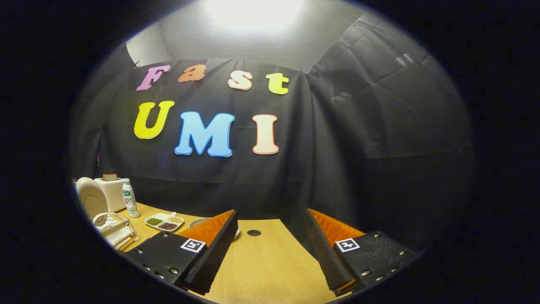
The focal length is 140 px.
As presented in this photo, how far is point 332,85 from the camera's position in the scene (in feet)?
2.472

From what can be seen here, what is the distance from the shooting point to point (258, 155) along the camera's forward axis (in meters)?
0.818

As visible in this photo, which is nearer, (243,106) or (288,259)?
(288,259)

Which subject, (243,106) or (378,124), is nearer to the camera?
(378,124)

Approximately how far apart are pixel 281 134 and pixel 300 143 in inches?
5.54

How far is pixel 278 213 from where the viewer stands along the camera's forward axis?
0.783 m

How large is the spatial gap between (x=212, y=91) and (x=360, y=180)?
1.052 metres

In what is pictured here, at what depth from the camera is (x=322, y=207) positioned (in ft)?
2.199

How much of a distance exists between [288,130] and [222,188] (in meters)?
0.589

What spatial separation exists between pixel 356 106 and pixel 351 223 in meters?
0.647

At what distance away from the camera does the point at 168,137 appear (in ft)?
2.089

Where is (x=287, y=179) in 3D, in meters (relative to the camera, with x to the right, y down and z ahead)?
(0.083, 0.154, 0.837)

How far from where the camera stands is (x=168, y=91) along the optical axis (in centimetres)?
65.8

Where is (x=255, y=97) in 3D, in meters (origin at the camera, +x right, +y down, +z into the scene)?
(-0.131, -0.487, 0.888)

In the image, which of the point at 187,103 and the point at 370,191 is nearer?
the point at 370,191

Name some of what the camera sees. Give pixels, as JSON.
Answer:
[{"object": "dish rack", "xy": [115, 230]}]

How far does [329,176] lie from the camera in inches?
27.29

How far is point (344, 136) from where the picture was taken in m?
0.658
